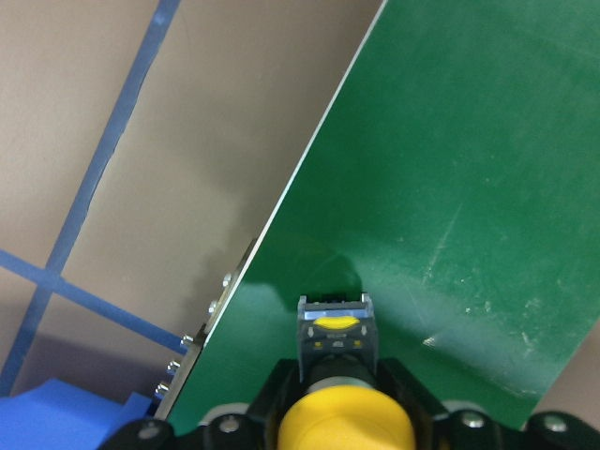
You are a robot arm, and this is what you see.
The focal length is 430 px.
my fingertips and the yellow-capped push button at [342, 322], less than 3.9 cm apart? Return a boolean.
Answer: True
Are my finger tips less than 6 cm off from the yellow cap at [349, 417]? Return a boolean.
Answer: True
